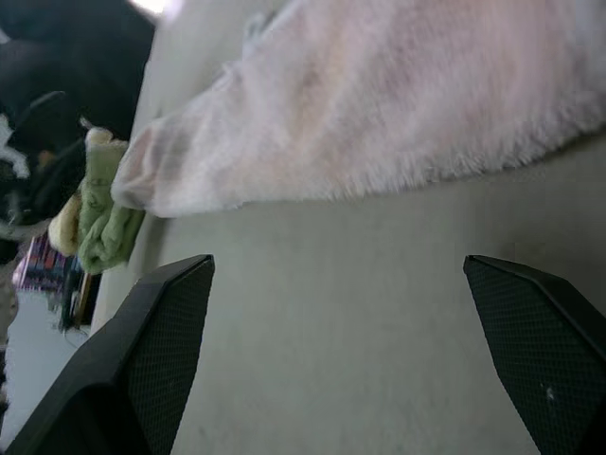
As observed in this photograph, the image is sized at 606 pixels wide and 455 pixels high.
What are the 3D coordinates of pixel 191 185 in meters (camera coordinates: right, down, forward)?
(-0.076, -0.030, 0.266)

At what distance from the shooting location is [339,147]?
0.478 feet

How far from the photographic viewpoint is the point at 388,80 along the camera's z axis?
4.91 inches

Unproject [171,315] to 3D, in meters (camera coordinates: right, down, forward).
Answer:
(-0.024, 0.017, 0.072)

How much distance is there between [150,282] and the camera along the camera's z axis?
0.250ft

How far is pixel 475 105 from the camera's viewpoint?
10.0 cm

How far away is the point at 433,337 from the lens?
0.371 ft

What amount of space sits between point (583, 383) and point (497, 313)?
2.6 centimetres

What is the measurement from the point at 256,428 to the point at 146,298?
5.18 inches

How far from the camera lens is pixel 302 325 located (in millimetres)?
161

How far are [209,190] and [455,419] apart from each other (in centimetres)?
18.8

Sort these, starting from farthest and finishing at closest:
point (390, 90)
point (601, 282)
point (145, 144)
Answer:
1. point (145, 144)
2. point (390, 90)
3. point (601, 282)

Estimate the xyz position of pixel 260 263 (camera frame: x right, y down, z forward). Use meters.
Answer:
(-0.020, 0.019, 0.198)

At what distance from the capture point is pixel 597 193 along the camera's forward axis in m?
0.086

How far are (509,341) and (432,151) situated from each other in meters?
0.059

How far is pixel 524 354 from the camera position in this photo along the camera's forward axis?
7.5cm

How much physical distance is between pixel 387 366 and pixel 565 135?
0.084 meters

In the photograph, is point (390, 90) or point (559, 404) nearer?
point (559, 404)

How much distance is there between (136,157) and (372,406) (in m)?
0.302

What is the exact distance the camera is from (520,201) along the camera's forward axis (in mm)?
97

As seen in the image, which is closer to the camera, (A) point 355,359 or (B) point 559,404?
(B) point 559,404

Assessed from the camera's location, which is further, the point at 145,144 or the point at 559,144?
the point at 145,144

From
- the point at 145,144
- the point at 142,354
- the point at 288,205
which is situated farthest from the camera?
the point at 145,144
